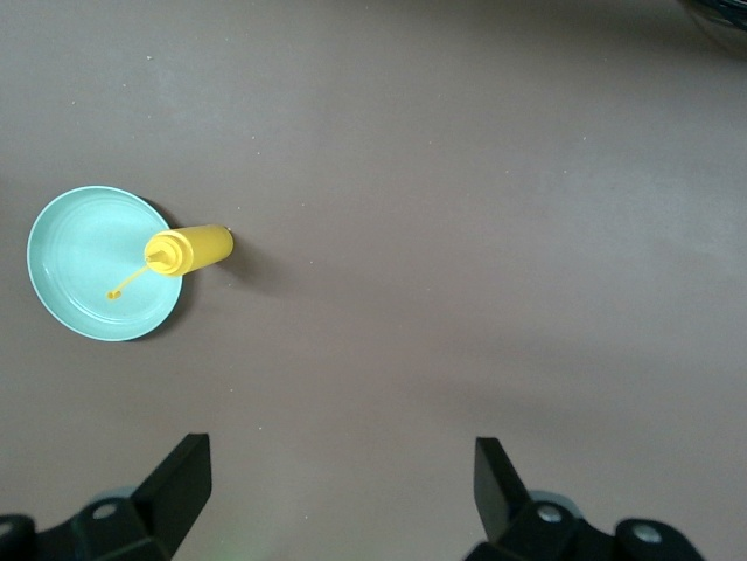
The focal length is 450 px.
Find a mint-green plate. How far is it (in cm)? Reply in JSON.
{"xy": [89, 236], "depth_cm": 58.0}
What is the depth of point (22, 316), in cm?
60.2
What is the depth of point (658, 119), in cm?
55.6
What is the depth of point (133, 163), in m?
0.57
